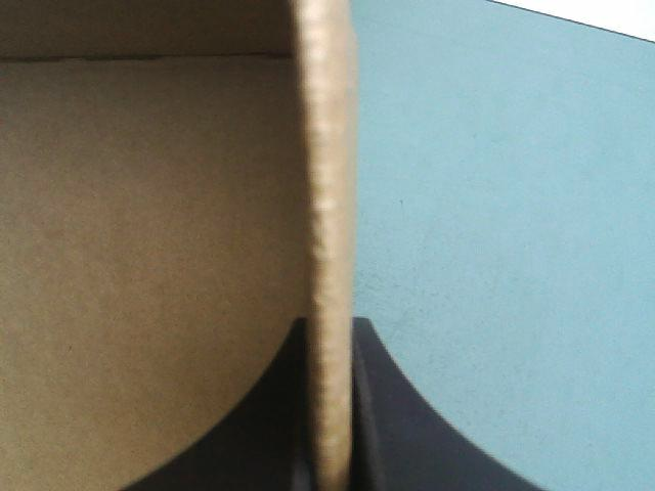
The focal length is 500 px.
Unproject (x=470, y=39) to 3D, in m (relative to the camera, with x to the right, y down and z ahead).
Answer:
(0.130, -0.165, 0.461)

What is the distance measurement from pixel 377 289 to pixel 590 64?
0.924 ft

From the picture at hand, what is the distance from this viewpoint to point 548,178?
0.42 m

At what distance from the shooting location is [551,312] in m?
0.39

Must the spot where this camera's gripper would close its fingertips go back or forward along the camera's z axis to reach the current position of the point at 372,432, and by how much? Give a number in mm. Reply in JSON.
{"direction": "back", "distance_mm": 49}

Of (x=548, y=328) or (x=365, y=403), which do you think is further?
(x=548, y=328)

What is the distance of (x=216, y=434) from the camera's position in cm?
7.3

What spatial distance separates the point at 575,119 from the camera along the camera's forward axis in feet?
1.44

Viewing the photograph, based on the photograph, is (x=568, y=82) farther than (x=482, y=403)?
Yes

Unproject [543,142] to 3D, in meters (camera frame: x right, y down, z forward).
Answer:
(0.185, -0.067, 0.433)

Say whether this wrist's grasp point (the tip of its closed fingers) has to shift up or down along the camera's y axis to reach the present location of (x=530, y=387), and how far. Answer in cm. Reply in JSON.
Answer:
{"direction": "down", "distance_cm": 9.0}

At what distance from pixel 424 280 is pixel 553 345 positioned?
10.6 cm

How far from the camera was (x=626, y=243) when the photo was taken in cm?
40.9

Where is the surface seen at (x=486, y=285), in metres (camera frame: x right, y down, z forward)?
(0.125, 0.050, 0.397)

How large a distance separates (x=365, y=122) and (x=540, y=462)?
0.29 m

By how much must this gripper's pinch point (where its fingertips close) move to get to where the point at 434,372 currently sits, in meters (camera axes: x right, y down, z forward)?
(0.079, 0.081, 0.256)

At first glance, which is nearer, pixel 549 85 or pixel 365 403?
pixel 365 403

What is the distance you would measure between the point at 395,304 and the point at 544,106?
0.22 m

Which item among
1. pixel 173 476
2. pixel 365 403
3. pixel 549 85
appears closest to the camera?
pixel 173 476

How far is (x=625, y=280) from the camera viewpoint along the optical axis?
1.313ft

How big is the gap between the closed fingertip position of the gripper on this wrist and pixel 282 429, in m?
0.05

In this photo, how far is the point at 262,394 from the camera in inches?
3.32

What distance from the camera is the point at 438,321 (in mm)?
389

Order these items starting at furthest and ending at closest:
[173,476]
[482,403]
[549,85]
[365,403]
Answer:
1. [549,85]
2. [482,403]
3. [365,403]
4. [173,476]

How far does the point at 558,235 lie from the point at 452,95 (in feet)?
0.48

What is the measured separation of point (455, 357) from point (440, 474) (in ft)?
1.11

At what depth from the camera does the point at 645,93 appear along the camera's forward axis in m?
0.45
